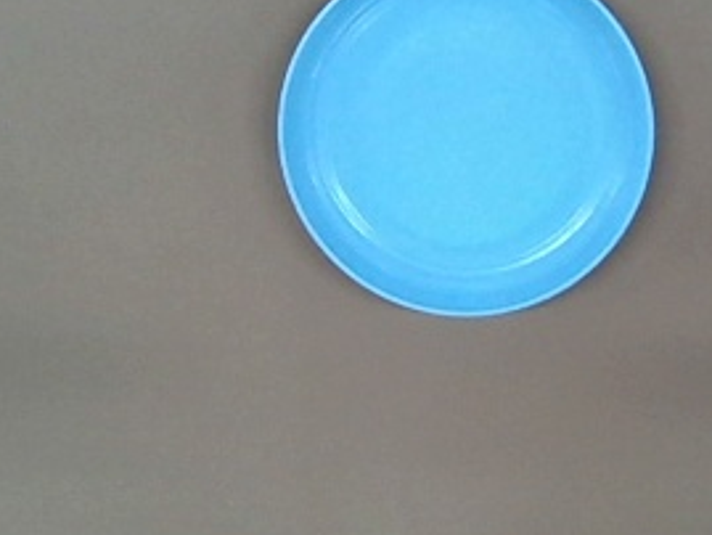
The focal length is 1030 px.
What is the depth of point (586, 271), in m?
0.568
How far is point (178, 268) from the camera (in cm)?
59.4
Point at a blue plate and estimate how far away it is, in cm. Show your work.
Position in the image: (469, 107)
Opposite edges: (279, 129), (652, 129)
Apparent size = 652 - 279 = 373 px
Actual size ≈ 20.2 cm
Depth = focal length × actual size / apparent size = 1030 × 20.2 / 373 = 55.8 cm
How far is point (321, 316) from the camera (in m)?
0.600
